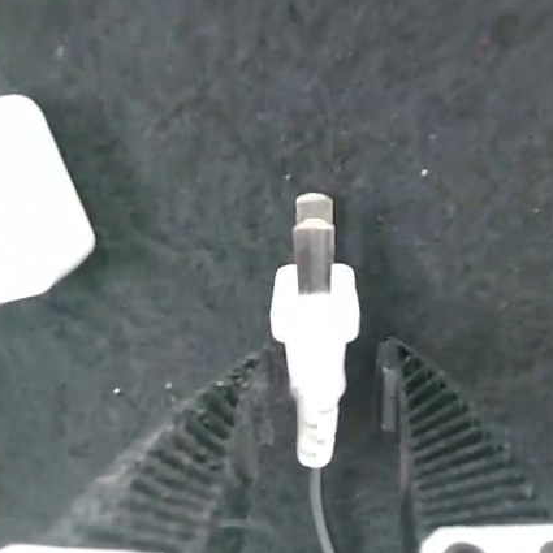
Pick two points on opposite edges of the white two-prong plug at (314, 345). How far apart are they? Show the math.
Actual span ≈ 5.4 cm
Opposite edges: (314, 193), (314, 467)
Apparent span = 467 − 193 = 274 px
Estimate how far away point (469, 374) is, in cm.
12.5
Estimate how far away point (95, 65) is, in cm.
10.0
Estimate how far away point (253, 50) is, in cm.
9.9
